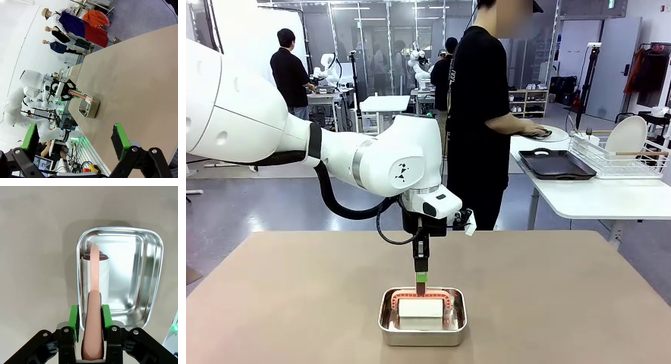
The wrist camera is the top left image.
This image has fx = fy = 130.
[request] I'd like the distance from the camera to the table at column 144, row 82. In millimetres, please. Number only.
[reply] 477
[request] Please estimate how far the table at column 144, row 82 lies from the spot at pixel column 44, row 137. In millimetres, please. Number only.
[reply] 952
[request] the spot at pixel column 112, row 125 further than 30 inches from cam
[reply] No
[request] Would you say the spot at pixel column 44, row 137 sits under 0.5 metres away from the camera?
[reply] No
